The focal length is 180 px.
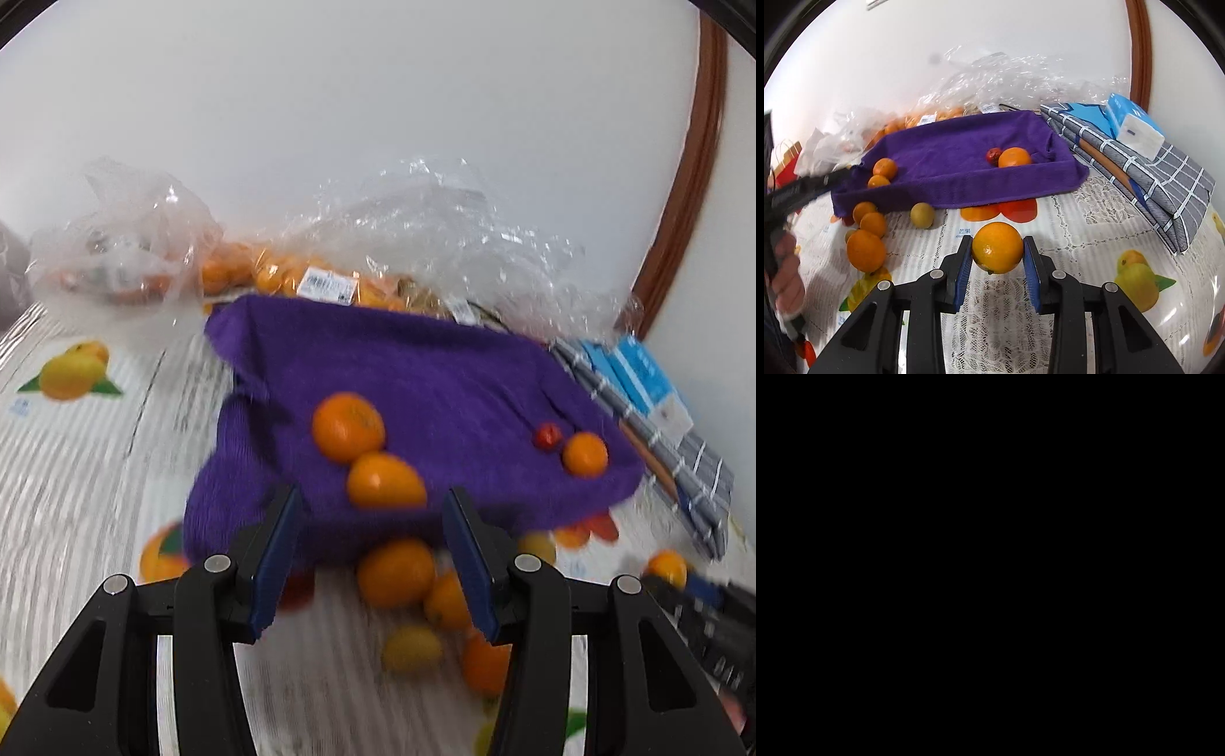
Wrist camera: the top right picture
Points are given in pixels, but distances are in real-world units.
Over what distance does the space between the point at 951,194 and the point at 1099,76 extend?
55.4 centimetres

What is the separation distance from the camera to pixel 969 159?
259 mm

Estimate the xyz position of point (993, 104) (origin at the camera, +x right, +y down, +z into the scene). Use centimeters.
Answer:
(-1.1, -20.7, 36.8)

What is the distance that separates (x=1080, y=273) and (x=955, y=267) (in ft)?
0.341

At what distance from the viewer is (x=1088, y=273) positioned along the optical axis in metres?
0.124

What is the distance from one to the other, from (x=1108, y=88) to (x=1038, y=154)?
41.4 centimetres

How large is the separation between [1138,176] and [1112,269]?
107mm

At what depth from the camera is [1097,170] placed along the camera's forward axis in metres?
0.220

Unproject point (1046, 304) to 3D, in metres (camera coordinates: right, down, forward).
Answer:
(0.020, 0.045, 0.061)

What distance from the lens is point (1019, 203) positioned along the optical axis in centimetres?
19.2

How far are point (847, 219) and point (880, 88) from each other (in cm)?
45.4

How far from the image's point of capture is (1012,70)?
377 millimetres

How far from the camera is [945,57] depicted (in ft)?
1.196

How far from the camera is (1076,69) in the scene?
15.12 inches

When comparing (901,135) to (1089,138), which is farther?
(901,135)

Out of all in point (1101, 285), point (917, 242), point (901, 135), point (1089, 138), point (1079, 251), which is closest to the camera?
point (1101, 285)

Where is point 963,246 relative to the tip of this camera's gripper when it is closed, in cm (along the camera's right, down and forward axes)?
(-2.1, -0.7, -2.9)

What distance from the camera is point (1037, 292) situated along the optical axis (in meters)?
0.069

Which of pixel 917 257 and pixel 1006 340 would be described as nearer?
pixel 1006 340

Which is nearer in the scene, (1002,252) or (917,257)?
(1002,252)

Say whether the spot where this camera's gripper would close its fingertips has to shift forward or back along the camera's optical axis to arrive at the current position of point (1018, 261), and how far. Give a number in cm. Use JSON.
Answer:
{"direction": "back", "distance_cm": 2.8}

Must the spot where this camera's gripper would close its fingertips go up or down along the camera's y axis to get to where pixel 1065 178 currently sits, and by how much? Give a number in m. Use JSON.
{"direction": "up", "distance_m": 0.056}

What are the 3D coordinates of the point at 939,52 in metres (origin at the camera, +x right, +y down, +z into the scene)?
(-0.160, -0.399, 0.353)

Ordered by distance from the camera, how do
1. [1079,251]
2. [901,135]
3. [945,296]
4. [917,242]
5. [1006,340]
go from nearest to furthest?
1. [945,296]
2. [1006,340]
3. [1079,251]
4. [917,242]
5. [901,135]

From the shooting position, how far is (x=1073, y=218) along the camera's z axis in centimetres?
16.9

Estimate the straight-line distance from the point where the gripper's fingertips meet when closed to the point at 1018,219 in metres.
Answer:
0.053

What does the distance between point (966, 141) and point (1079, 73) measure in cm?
40.5
